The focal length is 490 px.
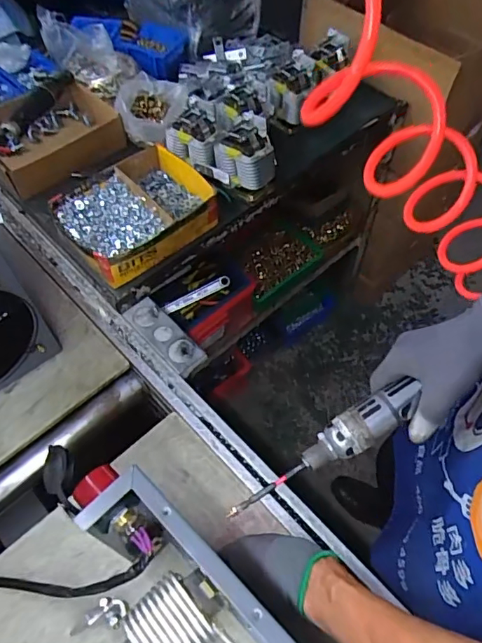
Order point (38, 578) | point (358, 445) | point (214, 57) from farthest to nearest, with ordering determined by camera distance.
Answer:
point (214, 57) > point (38, 578) > point (358, 445)

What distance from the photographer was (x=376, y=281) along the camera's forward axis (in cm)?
159.7

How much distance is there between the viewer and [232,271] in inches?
47.16

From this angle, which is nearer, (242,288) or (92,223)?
(92,223)

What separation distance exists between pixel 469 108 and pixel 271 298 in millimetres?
628

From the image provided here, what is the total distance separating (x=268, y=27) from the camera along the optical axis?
1.782 metres

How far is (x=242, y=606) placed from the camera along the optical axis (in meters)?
0.360

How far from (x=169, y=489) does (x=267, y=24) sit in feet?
5.592

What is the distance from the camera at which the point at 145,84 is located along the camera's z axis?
3.286ft

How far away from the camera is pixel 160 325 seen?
796mm

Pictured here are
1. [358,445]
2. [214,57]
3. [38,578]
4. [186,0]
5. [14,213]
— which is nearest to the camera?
[358,445]

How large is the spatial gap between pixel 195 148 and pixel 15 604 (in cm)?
73.0

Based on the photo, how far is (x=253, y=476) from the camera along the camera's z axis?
2.165 ft

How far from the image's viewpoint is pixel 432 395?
0.473 metres

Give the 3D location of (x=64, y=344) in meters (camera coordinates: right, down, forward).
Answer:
(-0.273, 0.035, 0.768)

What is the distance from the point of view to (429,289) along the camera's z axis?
1.719 meters

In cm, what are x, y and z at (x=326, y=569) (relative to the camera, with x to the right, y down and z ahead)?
(8.3, 24.0, 48.0)

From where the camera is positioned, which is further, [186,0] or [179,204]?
[186,0]

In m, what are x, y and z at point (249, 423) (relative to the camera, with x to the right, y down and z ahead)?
(0.026, 0.300, 1.454)

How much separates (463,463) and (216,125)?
0.734m

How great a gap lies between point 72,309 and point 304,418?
2.881 feet

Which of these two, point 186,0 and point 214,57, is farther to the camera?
point 214,57

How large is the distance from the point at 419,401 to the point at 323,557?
7.28 inches
